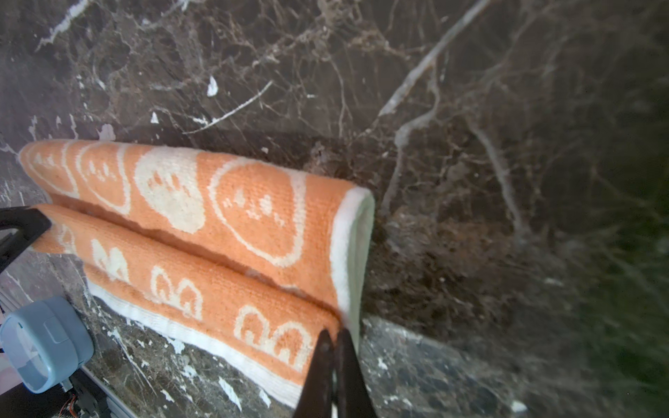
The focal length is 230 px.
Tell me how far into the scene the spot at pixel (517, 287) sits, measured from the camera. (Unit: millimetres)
79 mm
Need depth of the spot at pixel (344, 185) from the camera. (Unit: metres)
0.084 m
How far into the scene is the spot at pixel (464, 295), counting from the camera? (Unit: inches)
3.4 in
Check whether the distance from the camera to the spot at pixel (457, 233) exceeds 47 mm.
Yes
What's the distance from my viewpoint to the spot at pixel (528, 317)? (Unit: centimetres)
8.0 cm
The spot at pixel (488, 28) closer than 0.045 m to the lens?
No
